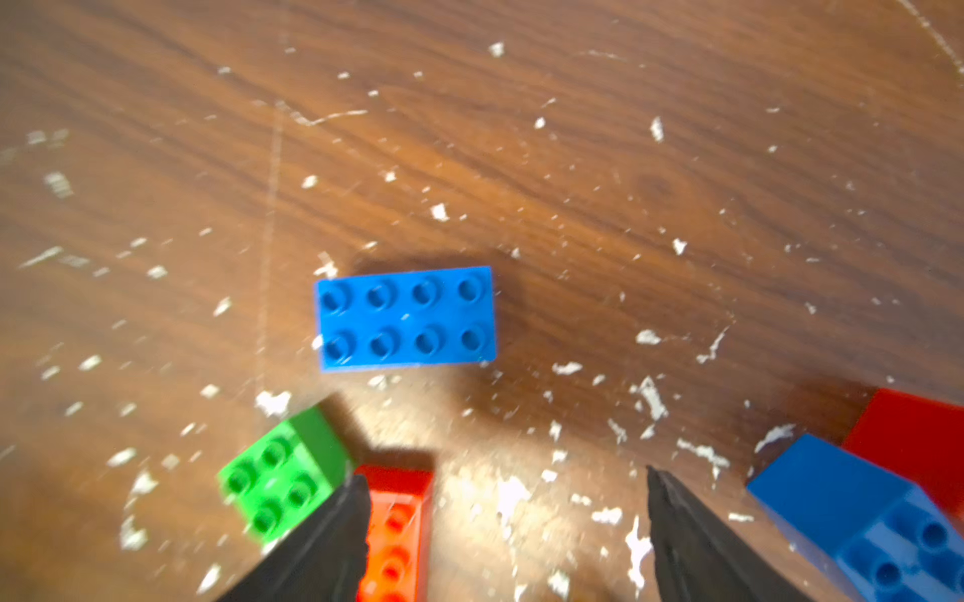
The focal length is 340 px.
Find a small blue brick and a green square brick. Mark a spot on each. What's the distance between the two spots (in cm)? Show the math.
Small blue brick: pixel (416, 318), depth ≈ 12.0 cm
Green square brick: pixel (289, 471), depth ≈ 12.2 cm
Difference across the image ≈ 7.0 cm
Depth difference = 12.2 − 12.0 = 0.2 cm
Straight-line distance = √(difference across the image² + depth difference²) = √(7.0² + 0.2²) = 7.0 cm
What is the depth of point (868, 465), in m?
0.110
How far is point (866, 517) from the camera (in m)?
0.100
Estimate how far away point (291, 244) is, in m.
0.141
